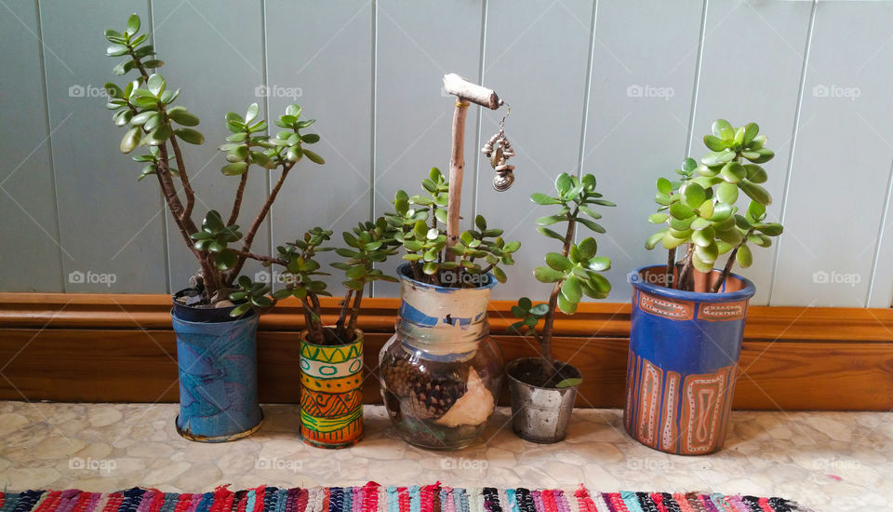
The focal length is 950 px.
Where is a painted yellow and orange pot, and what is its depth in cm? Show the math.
Location: (331, 393)
Edges: (331, 447), (332, 345)
Apparent size = sqrt((332 - 331)^2 + (447 - 345)^2) = 102 px
True size ≈ 10.8 cm
Distance from the camera = focal length * true size / apparent size = 950 * 10.8 / 102 = 100.6 cm
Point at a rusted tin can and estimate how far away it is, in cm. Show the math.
Location: (217, 378)
Edges: (212, 310), (219, 441)
Apparent size = sqrt((219 - 212)^2 + (441 - 310)^2) = 131 px
True size ≈ 14.0 cm
Distance from the camera = focal length * true size / apparent size = 950 * 14.0 / 131 = 101.5 cm
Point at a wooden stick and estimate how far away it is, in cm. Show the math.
Location: (459, 145)
Edges: (447, 261), (468, 82)
Apparent size = sqrt((468 - 447)^2 + (261 - 82)^2) = 180 px
True size ≈ 18.3 cm
Distance from the camera = focal length * true size / apparent size = 950 * 18.3 / 180 = 96.6 cm
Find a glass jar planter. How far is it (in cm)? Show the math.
Location: (440, 365)
Edges: (438, 449), (442, 287)
Apparent size = sqrt((442 - 438)^2 + (449 - 287)^2) = 162 px
True size ≈ 17.1 cm
Distance from the camera = focal length * true size / apparent size = 950 * 17.1 / 162 = 100.3 cm
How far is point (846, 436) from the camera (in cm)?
109.3
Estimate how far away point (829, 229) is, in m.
1.129
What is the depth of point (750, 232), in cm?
100.2
